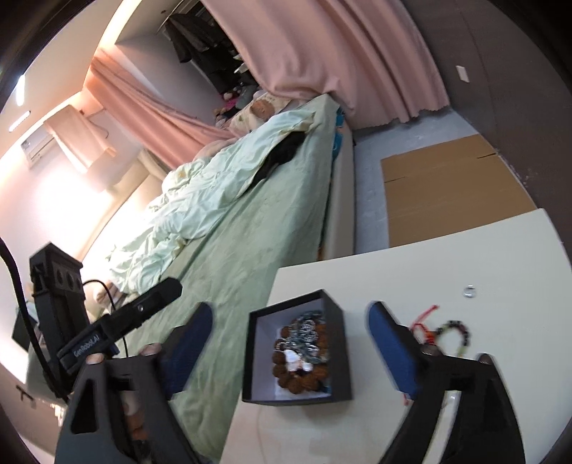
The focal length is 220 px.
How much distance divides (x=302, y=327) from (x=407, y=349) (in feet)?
0.606

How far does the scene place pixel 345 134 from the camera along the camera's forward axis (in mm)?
1164

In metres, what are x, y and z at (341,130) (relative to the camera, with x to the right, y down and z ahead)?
(0.293, -0.644, 1.083)

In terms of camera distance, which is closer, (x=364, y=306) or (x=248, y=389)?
(x=248, y=389)

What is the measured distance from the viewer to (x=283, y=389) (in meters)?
0.216

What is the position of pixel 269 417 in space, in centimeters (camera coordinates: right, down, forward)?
(-2.5, 21.2, 21.0)

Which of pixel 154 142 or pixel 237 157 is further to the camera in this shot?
pixel 154 142

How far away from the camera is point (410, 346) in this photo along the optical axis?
0.224 ft

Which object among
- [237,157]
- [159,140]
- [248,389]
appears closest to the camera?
[248,389]

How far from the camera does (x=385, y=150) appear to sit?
3.915 feet

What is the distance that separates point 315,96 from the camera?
1.221 m

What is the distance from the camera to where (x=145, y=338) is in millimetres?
524

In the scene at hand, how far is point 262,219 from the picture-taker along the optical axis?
53.9 cm

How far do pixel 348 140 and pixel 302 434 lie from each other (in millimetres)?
1358

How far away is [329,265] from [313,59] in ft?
4.608

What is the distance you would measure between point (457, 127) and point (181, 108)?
7.338 feet

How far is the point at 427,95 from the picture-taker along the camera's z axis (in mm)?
975

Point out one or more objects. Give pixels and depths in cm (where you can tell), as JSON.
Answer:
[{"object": "red cord bracelet", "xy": [429, 337]}, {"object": "green-covered bed", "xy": [250, 232], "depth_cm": 53.6}, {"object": "small silver ring", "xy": [468, 292]}]
